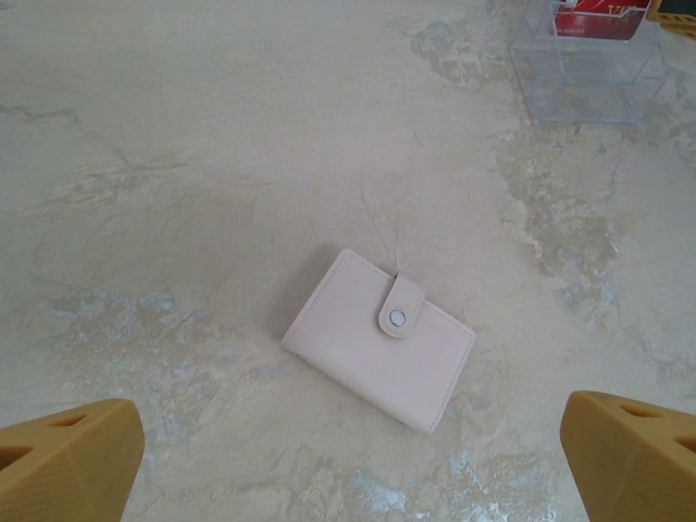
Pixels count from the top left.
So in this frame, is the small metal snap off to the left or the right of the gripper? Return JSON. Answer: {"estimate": "right"}
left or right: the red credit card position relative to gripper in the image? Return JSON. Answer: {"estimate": "right"}
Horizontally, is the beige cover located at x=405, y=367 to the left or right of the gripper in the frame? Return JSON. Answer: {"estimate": "right"}
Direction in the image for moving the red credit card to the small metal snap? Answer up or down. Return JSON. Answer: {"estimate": "down"}
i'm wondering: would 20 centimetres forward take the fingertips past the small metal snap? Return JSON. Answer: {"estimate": true}
